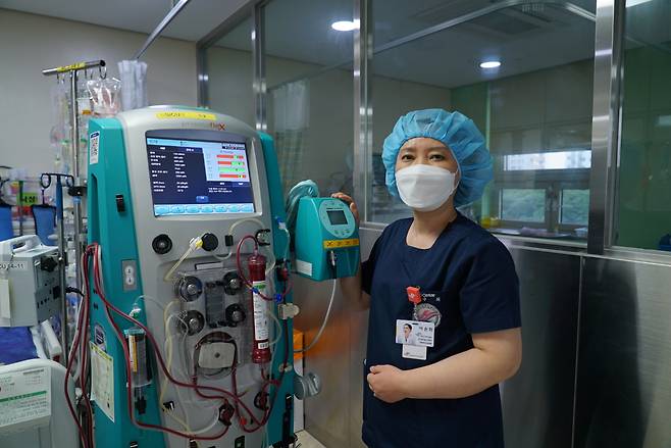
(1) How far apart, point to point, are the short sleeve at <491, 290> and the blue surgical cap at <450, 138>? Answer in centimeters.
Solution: Roughly 35.3 centimeters.
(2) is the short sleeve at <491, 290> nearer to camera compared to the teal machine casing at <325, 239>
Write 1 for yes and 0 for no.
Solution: 1
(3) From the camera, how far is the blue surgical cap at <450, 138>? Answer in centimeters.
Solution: Roughly 128.0 centimeters.
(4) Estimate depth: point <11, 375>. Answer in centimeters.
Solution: Roughly 138.5 centimeters.
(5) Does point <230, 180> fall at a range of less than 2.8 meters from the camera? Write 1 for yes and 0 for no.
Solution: 1
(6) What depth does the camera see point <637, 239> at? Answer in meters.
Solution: Roughly 1.355 meters.
